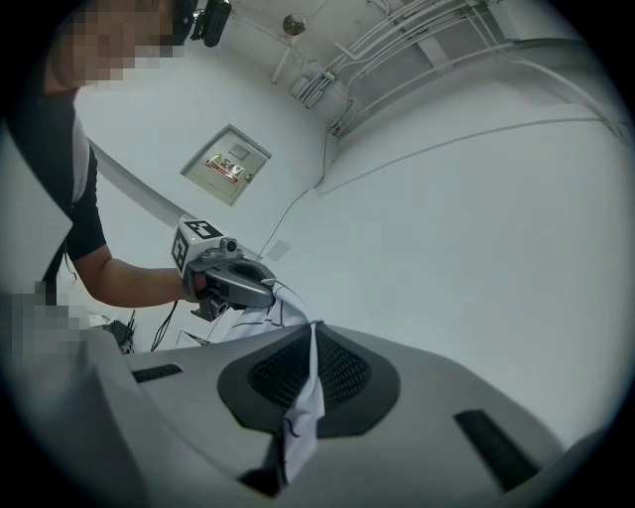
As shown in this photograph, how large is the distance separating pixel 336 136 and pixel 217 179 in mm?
1343

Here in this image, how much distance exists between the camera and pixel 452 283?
253 millimetres

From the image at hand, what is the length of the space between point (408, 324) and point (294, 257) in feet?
2.397

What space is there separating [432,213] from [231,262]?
50.8 cm

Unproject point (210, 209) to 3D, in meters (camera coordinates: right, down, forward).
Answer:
(-0.735, -0.294, 0.885)

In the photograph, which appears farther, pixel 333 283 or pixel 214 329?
pixel 214 329

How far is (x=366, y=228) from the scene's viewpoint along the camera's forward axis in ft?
1.824

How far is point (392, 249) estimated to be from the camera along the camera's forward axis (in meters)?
0.423

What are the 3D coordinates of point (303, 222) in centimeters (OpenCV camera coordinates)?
(-10.8, -21.8, 107.8)

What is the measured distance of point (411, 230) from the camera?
40.1 centimetres

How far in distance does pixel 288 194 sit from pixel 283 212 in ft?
0.536

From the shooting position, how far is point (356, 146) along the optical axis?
116.1cm

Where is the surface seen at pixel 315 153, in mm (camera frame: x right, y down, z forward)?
(-29, -973, 1314)

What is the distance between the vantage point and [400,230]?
432 millimetres

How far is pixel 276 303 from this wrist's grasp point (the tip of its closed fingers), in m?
0.071

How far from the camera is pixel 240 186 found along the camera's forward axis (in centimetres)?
101.5

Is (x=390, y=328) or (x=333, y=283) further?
(x=333, y=283)

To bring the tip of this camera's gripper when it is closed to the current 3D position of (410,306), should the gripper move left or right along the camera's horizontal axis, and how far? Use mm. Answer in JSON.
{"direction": "right", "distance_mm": 219}

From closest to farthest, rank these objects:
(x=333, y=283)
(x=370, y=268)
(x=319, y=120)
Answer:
(x=370, y=268), (x=333, y=283), (x=319, y=120)

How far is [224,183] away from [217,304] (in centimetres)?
109.3

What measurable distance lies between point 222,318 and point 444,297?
4.026 feet

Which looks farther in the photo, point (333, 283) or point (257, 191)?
point (257, 191)

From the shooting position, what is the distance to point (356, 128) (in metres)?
1.207

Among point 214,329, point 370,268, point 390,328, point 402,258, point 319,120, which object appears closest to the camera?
point 390,328

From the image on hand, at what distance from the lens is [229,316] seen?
94.9 cm

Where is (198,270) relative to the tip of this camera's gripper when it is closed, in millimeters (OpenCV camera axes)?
(-158, -28, 70)

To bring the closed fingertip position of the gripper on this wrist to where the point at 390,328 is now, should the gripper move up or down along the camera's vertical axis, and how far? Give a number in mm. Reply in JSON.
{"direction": "down", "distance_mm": 125}
